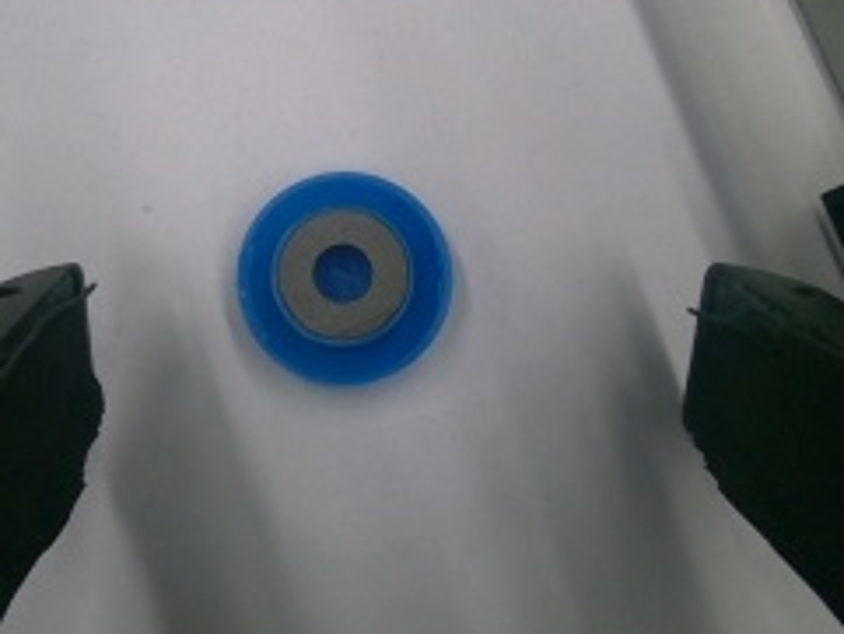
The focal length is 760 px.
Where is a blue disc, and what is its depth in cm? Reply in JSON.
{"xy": [344, 257], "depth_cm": 10.4}
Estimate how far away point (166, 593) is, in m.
0.101
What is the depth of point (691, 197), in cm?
10.7
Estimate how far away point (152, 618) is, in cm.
10.1
